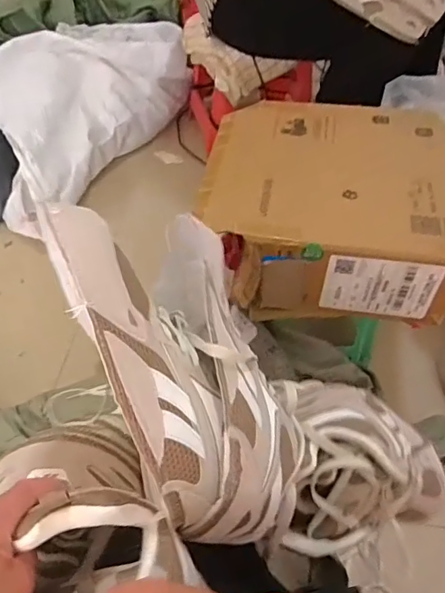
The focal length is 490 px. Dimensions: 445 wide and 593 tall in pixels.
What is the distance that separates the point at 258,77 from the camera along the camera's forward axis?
1293 mm

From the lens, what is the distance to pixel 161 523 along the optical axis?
30.8cm

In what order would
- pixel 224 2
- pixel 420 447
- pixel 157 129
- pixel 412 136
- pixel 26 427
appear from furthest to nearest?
pixel 157 129 > pixel 224 2 > pixel 412 136 > pixel 26 427 > pixel 420 447

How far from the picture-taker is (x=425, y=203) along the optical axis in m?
0.738

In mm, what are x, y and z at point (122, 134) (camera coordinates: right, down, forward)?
(-269, -421, 1373)

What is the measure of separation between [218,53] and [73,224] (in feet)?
3.678

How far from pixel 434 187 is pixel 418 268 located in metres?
0.149

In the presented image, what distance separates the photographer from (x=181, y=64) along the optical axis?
4.902 feet

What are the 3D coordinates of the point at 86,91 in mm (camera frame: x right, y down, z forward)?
(-361, -531, 1371)

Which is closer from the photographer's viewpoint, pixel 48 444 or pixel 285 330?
pixel 48 444

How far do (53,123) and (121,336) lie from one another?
118.3cm

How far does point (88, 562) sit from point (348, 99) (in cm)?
114.1

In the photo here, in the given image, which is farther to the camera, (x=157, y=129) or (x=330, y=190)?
(x=157, y=129)

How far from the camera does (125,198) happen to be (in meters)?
1.334

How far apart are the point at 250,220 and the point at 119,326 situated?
45.3 cm

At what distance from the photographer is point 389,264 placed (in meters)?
0.689

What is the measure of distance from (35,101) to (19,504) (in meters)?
1.227

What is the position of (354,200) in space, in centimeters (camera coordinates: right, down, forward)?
(19.2, -13.6, 76.0)

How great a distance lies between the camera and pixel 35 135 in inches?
47.69

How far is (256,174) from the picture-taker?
2.604 feet

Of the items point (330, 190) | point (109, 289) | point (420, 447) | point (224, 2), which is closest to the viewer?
point (109, 289)

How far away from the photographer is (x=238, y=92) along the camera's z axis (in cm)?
130.7

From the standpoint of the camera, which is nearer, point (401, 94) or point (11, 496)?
point (11, 496)
